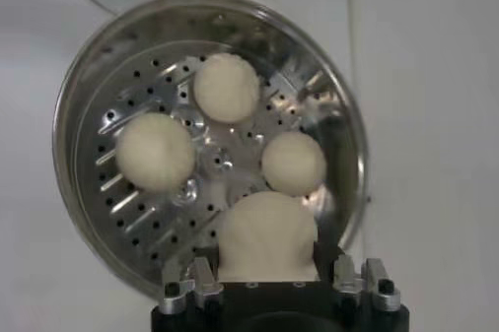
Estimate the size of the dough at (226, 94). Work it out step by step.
Actual size ≈ 7.1 cm
Edges: (226, 53), (226, 122)
Size in the image = 122 − 53 = 69 px
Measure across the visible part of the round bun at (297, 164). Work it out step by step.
Actual size ≈ 7.1 cm
Edges: (261, 164), (325, 164)
Size in the image = 325 − 261 = 64 px
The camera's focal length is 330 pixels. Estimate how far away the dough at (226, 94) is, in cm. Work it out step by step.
Distance from the camera = focal length × actual size ÷ size in the image = 330 × 7.1 ÷ 69 = 34.0 cm
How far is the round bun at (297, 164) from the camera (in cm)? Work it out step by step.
Distance from the camera = focal length × actual size ÷ size in the image = 330 × 7.1 ÷ 64 = 36.6 cm
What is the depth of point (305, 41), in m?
0.350
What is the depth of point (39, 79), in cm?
45.1
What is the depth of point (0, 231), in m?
0.402
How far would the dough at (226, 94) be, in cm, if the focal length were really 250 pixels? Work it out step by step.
Distance from the camera = focal length × actual size ÷ size in the image = 250 × 7.1 ÷ 69 = 25.7 cm
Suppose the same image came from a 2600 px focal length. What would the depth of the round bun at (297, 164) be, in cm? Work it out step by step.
Distance from the camera = focal length × actual size ÷ size in the image = 2600 × 7.1 ÷ 64 = 288.4 cm
